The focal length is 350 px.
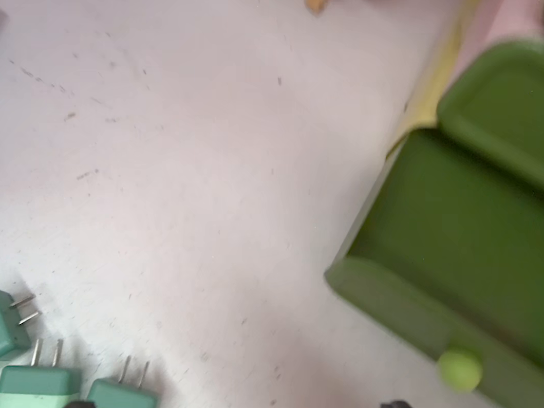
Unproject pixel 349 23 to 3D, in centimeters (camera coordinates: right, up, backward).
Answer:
(8.3, 18.4, -40.0)

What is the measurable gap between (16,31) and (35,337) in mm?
267

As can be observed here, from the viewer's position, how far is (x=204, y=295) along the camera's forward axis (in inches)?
9.89

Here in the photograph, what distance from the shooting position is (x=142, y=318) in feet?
0.775

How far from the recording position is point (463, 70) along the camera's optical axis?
218mm

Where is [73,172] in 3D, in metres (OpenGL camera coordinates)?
(-0.162, 0.023, -0.271)

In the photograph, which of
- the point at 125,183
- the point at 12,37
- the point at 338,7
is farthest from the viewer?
the point at 338,7

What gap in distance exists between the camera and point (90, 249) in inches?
9.78

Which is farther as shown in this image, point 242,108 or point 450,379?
point 242,108

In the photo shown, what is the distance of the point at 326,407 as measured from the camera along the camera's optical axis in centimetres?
23.7

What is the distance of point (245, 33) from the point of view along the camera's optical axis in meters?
0.365

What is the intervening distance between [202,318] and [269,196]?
10.9 cm

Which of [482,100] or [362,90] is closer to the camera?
[482,100]

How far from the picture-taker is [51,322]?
0.223 meters

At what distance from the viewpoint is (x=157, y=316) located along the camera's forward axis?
0.783 feet

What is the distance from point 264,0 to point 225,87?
0.402 ft

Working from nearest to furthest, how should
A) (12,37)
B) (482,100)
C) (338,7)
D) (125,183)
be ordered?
(482,100) → (125,183) → (12,37) → (338,7)

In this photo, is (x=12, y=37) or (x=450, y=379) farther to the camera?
(x=12, y=37)

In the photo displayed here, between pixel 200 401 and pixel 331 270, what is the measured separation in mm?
124

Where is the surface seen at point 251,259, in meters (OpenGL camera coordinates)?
(-0.017, -0.041, -0.270)

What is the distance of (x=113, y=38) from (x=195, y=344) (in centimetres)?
27.8

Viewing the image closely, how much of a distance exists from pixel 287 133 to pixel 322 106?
49 mm

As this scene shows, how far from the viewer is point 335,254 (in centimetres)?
28.5
